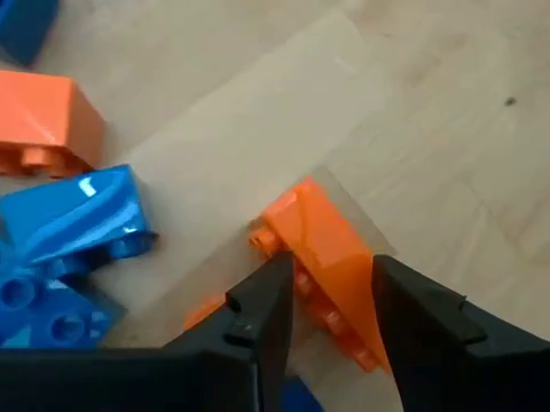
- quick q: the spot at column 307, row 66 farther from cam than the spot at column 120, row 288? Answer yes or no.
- Yes
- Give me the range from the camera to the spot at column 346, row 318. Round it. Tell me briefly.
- Estimated at 0.11 meters.
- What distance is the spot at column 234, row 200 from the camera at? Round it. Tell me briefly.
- It's about 0.14 meters away.
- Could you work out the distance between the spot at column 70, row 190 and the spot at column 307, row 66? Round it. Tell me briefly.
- Approximately 0.10 meters.
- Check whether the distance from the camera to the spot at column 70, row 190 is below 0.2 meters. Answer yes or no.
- Yes
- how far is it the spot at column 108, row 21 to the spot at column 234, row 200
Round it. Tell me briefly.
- Roughly 0.08 meters.
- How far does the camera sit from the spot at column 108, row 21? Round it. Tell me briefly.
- Maybe 0.14 meters.
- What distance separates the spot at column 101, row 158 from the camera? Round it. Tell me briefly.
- 0.13 meters from the camera.
